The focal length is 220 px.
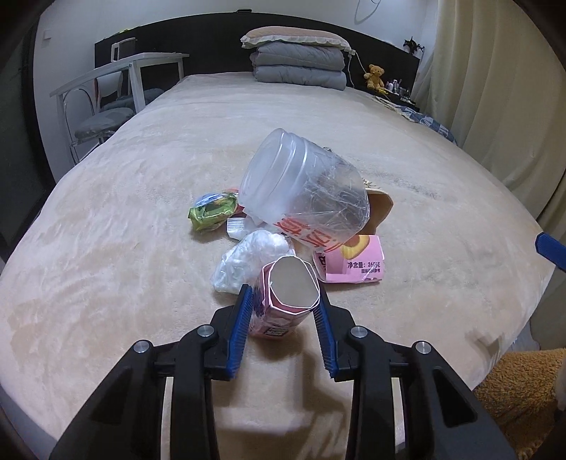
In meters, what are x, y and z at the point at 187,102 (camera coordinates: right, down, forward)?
(-0.309, -0.429, 0.554)

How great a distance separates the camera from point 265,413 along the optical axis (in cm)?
10.4

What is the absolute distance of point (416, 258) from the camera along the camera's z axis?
20.9 cm

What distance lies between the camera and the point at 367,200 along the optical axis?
141 mm

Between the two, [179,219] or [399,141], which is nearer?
[179,219]

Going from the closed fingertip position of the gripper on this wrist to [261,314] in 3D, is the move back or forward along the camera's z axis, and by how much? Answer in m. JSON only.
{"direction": "back", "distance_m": 0.026}

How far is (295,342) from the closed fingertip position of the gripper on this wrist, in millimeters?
41

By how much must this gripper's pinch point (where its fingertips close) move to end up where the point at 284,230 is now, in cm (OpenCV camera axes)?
(0.0, -3.8, 0.7)

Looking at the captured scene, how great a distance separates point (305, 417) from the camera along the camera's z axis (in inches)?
4.12

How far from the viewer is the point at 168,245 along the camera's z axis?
17.8cm

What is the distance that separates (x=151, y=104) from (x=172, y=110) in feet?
0.93

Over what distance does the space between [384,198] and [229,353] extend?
16.9 cm

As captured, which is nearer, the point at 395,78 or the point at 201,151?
the point at 201,151

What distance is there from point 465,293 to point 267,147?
0.26 metres

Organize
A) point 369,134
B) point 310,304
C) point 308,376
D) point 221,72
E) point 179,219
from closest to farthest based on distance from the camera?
point 310,304
point 308,376
point 179,219
point 369,134
point 221,72

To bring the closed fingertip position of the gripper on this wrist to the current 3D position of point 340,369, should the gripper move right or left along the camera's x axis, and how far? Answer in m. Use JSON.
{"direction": "right", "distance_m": 0.020}

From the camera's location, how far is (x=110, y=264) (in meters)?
0.15

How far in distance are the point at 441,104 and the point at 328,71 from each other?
1049 millimetres

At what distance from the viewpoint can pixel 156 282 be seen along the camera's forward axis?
15.1 cm

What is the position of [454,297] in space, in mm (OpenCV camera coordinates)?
(191, 68, 182)

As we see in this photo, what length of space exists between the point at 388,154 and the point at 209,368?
0.45 m

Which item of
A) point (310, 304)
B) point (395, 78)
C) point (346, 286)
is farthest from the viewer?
point (395, 78)

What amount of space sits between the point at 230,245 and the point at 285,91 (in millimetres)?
896

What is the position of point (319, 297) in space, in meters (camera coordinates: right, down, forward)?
(0.017, 0.030, 0.102)

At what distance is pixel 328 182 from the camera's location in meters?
0.13

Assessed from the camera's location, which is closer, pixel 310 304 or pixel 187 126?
pixel 310 304

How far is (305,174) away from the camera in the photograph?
0.399 feet
